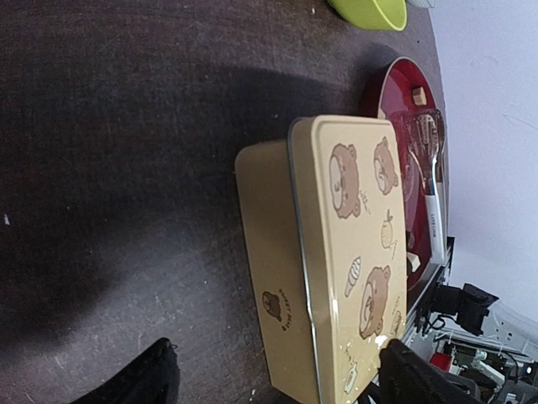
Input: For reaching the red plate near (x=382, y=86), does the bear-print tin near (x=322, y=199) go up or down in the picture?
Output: Up.
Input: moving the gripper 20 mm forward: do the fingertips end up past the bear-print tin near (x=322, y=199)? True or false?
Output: False.
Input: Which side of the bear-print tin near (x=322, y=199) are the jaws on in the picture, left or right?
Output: Left.
